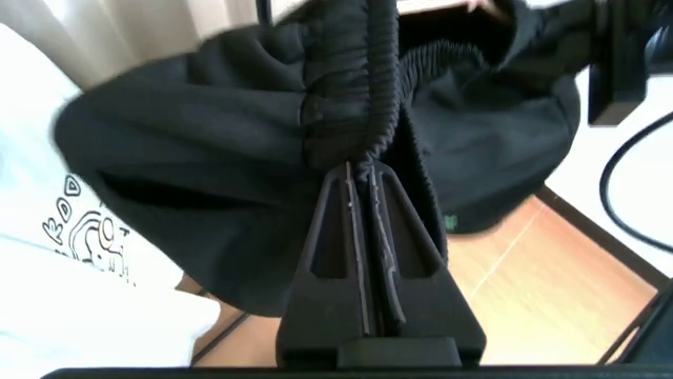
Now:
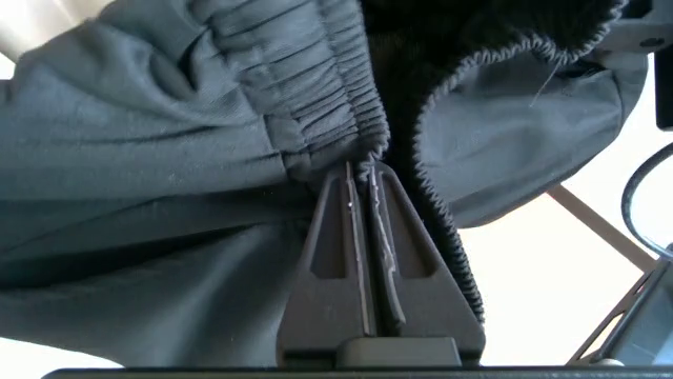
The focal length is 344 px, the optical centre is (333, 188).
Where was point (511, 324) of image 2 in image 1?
[536, 355]
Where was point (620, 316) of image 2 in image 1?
[638, 328]
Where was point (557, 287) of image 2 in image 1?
[583, 318]
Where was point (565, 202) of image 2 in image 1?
[586, 231]
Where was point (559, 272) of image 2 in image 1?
[584, 302]
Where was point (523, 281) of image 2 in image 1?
[546, 311]
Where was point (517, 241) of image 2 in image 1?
[539, 270]
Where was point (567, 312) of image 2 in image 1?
[594, 344]
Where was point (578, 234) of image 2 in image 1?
[602, 264]
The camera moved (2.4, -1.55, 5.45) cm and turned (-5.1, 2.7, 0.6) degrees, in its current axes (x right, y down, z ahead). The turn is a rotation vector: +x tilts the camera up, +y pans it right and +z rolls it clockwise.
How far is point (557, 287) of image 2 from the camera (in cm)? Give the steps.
Same point in image 1: (583, 318)
Lens distortion: small
With the camera's turn undone = (583, 318) rotated by (5.1, -2.7, -0.6) degrees = (554, 278)
Disparity in y = 278 − 287 = -9 px, too small to triangulate
Estimated depth ≈ 127.3 cm
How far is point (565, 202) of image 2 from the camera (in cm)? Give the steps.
Same point in image 1: (586, 231)
Lens distortion: small
With the camera's turn undone = (586, 231) rotated by (5.1, -2.7, -0.6) degrees = (561, 197)
Disparity in y = 197 − 202 = -5 px, too small to triangulate
Estimated depth ≈ 140.2 cm
